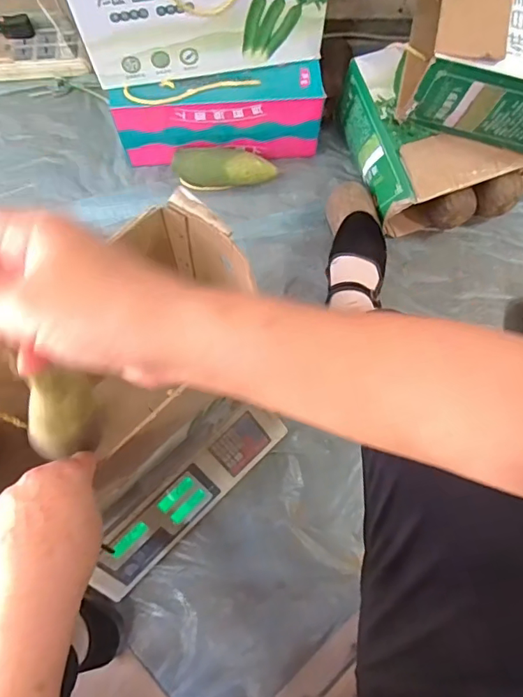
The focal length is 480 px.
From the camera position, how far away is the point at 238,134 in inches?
32.75

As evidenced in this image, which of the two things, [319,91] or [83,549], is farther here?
[319,91]

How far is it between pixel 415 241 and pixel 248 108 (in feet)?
1.192

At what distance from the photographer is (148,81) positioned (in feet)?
2.448

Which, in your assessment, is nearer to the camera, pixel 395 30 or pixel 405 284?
pixel 405 284

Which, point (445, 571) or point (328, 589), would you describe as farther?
point (328, 589)

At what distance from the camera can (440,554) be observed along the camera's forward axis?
33.2 cm

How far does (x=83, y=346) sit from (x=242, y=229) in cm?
68.7

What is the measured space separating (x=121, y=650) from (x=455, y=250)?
82.5 centimetres

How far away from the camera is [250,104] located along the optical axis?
767mm

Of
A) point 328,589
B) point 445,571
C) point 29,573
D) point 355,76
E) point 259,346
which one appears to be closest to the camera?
point 259,346

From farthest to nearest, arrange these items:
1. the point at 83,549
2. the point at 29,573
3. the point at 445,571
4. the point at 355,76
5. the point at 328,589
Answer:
the point at 355,76 → the point at 328,589 → the point at 445,571 → the point at 83,549 → the point at 29,573

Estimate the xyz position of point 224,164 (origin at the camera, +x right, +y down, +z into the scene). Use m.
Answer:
(-0.063, -0.315, 0.822)

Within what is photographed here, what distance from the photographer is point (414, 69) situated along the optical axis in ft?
2.499

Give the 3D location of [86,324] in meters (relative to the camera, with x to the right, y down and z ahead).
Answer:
(-0.068, -0.009, 0.187)

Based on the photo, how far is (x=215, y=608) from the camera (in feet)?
2.248

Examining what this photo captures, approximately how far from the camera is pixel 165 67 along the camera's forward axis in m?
0.733

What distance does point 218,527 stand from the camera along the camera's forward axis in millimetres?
707

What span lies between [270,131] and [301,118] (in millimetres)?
60

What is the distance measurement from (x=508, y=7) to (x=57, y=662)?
85.4cm

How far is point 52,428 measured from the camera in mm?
329

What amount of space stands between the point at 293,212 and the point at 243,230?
0.098 meters

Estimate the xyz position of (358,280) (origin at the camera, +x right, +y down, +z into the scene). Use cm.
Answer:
(14.6, -10.3, 72.2)
